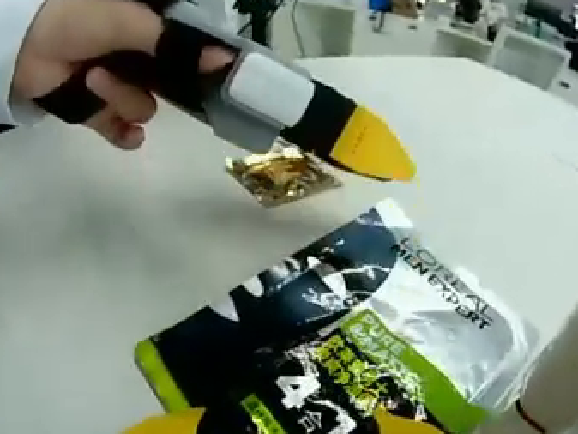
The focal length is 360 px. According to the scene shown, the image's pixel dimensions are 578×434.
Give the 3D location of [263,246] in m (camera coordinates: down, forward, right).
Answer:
(0.016, 0.197, -0.014)

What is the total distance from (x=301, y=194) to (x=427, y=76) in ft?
1.627

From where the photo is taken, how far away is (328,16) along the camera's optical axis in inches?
121.38

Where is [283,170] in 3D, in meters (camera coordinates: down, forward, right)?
(-0.034, 0.267, -0.004)

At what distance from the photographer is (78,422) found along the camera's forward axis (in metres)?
0.107

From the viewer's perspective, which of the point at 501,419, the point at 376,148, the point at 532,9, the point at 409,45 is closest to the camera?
the point at 501,419

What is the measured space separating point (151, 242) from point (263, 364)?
10.3cm

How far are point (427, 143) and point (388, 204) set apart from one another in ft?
0.440

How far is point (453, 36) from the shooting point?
6.997ft

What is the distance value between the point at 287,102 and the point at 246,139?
0.031 meters

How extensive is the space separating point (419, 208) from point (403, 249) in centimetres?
5.4

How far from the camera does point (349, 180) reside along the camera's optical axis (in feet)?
0.853

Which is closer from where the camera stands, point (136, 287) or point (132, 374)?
point (132, 374)

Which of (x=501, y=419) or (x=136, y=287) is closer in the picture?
(x=501, y=419)

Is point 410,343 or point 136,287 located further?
point 136,287

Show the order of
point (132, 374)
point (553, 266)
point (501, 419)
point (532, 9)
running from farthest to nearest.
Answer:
point (532, 9) > point (553, 266) > point (132, 374) > point (501, 419)

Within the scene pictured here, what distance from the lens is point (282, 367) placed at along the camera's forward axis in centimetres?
13.4

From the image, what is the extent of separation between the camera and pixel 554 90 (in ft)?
5.377

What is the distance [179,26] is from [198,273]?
118 mm

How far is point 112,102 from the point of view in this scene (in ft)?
0.500

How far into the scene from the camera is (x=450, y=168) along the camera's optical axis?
0.291 m

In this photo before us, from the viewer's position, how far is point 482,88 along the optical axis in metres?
0.595

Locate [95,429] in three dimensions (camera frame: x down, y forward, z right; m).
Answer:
(0.080, 0.106, -0.074)
